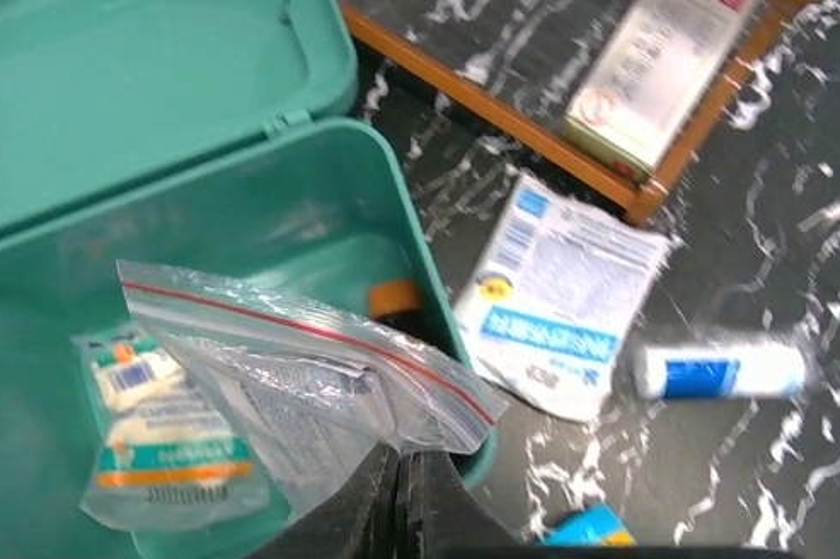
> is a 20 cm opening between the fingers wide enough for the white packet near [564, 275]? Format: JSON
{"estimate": true}
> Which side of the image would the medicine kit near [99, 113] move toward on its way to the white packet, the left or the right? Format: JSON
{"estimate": "right"}
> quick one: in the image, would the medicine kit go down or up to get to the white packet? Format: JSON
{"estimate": "down"}
